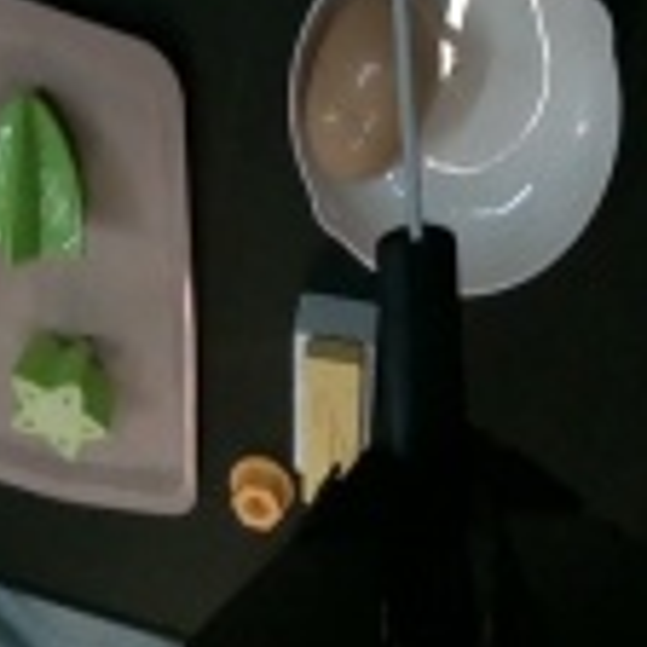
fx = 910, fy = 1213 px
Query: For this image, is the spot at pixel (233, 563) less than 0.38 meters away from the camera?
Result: Nope.
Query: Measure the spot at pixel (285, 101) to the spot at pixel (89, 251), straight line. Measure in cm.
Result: 11.3 centimeters.
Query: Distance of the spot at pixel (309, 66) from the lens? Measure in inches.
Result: 12.5 inches.
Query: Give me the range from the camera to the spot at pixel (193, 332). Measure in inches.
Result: 16.5 inches.
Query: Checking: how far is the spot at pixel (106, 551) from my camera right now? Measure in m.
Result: 0.533 meters.
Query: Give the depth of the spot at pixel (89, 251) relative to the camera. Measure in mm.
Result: 414 millimeters.
